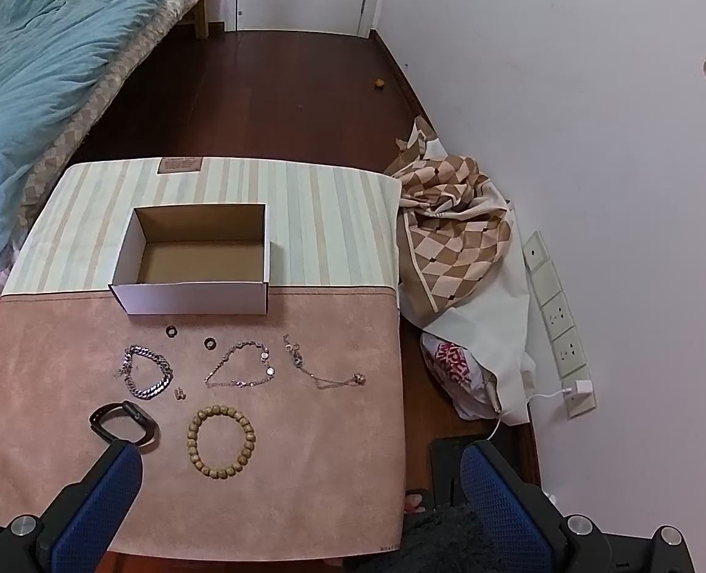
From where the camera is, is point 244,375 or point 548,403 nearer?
point 244,375

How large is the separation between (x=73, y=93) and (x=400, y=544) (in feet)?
3.208

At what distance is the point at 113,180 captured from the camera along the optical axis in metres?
0.530

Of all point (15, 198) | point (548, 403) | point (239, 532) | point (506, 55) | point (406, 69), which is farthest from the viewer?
point (406, 69)

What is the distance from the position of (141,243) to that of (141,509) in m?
0.334

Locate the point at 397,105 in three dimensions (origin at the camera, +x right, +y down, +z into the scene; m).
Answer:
(0.232, -0.871, 1.683)

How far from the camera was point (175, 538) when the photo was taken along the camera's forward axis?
28.9cm

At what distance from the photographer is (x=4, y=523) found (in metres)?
0.227

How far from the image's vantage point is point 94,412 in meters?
0.334

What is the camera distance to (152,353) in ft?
1.278

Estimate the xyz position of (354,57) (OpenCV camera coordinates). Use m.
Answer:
(0.053, -1.352, 1.954)

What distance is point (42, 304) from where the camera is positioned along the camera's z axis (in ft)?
1.277

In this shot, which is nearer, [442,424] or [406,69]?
[442,424]

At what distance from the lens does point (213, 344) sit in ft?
1.356

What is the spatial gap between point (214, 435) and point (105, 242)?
1.069 feet

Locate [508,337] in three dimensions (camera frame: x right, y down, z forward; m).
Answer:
(0.356, 0.106, 0.808)

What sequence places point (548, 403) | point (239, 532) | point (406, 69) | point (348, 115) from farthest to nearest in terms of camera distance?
point (406, 69), point (348, 115), point (548, 403), point (239, 532)

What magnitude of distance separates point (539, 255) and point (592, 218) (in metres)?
0.199

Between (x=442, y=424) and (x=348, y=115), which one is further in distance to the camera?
(x=348, y=115)

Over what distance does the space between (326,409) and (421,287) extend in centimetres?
52.6

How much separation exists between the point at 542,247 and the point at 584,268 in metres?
0.154

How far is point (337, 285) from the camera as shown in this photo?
1.624 ft

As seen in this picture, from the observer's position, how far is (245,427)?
36.7 centimetres
